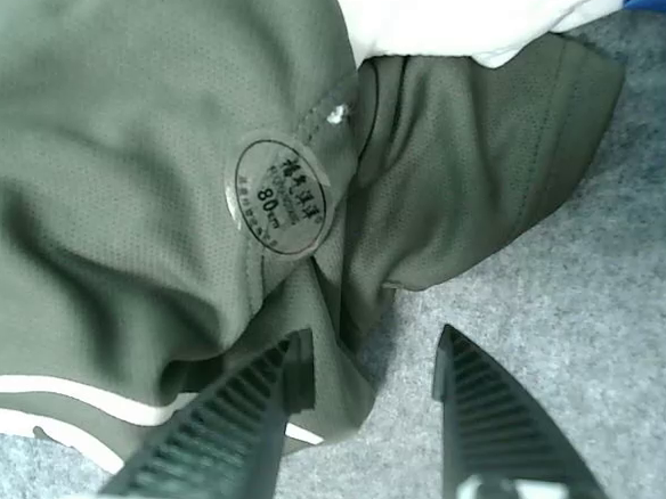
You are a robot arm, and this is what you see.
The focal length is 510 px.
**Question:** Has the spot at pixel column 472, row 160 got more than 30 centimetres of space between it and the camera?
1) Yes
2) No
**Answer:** 2)

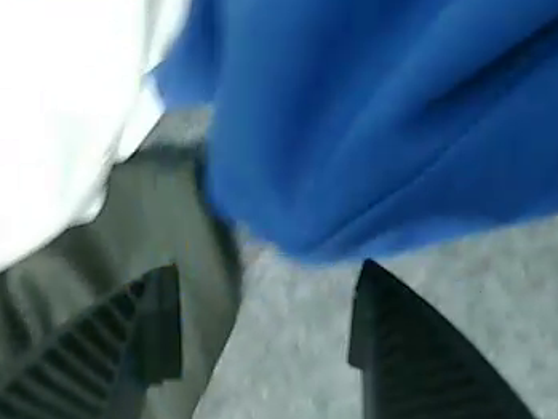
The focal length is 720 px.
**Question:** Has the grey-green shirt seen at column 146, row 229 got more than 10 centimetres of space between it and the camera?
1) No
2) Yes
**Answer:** 2)

